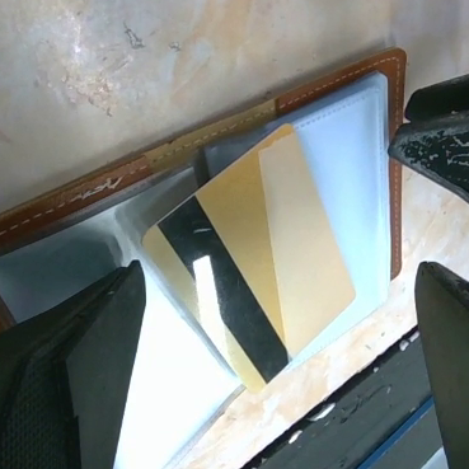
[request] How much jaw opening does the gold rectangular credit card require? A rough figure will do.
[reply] approx. 2 in
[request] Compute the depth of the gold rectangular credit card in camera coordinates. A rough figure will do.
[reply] approx. 7 in
